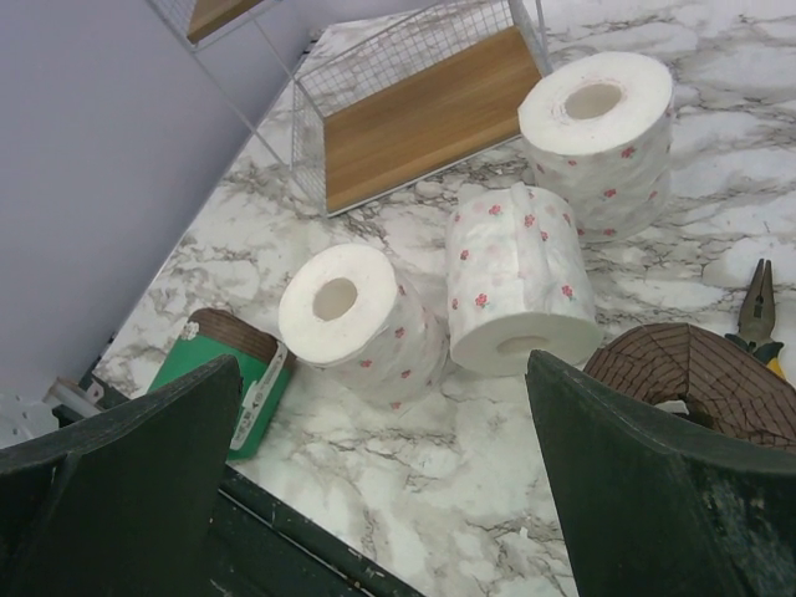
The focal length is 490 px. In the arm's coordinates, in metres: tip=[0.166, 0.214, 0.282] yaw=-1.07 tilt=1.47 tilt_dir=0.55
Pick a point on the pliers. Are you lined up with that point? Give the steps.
Pliers: pixel (755, 320)
Spot straight below the gripper: (549, 513)
Offset right in the image ≈ 0.169 m
Offset up in the image ≈ 0.111 m
Image right, in the arm's axes = (cos(yaw), sin(yaw)) = (cos(-1.07), sin(-1.07)) = (0.480, -0.877)
Image up, in the arm's axes = (-sin(yaw), cos(yaw)) = (0.877, 0.480)
Move = offset right × image right + offset up × image up = 0.169 × (0.480, -0.877) + 0.111 × (0.877, 0.480) = (0.178, -0.095) m
New position = tip + move = (0.166, 0.214) + (0.178, -0.095) = (0.344, 0.119) m
Distance to move = √(0.178² + (-0.095)²) = 0.202 m
Lined up (within 0.02 m)? 0.202 ≥ 0.02, so no
